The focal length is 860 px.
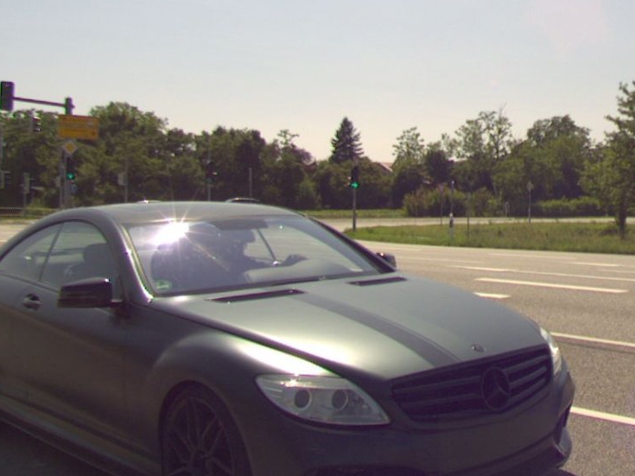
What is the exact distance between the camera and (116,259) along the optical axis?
6921 millimetres

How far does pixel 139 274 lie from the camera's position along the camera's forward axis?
6889 millimetres

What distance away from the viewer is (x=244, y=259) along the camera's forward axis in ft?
20.3

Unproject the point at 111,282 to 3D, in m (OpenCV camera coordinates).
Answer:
(-1.43, 0.29, 6.73)

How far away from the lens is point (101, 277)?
672 centimetres

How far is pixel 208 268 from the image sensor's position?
5.89m

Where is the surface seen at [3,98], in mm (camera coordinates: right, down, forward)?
(-14700, -6648, 45671)

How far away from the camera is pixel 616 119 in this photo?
31849 mm

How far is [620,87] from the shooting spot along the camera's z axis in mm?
31166

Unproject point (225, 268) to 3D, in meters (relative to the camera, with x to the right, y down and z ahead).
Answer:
(-0.55, 0.18, 5.73)

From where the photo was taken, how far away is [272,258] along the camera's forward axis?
6.45 meters

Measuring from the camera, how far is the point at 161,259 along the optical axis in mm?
6964
